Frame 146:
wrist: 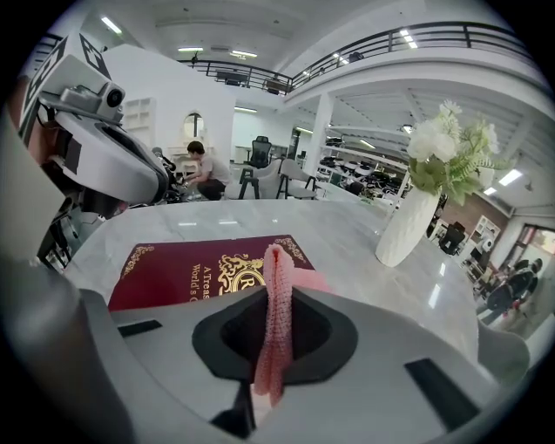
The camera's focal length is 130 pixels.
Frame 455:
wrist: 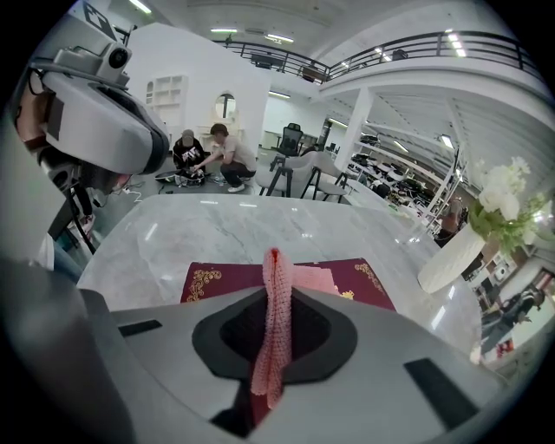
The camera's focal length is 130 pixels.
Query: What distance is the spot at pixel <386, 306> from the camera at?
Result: It's 0.1 m away.
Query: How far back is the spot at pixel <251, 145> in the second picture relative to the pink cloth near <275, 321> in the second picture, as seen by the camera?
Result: I'd say 2.9 m.
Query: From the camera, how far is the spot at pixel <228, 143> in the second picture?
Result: The spot at pixel <228, 143> in the second picture sits about 1.5 m away.
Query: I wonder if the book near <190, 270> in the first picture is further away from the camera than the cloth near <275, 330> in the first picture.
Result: Yes
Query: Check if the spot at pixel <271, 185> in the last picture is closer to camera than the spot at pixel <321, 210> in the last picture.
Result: No
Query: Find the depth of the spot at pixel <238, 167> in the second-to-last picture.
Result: 4.2 m or so.
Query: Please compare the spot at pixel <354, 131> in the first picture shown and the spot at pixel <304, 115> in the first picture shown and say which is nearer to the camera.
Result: The nearer one is the spot at pixel <354, 131> in the first picture shown.
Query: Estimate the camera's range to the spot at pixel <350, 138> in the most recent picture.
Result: Depth: 2.3 m.
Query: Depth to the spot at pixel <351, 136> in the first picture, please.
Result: It's 2.4 m away.
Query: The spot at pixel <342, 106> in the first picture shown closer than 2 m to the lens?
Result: No
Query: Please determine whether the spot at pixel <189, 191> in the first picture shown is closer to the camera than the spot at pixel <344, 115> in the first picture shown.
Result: Yes
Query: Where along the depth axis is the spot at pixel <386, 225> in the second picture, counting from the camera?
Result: Its depth is about 0.4 m.
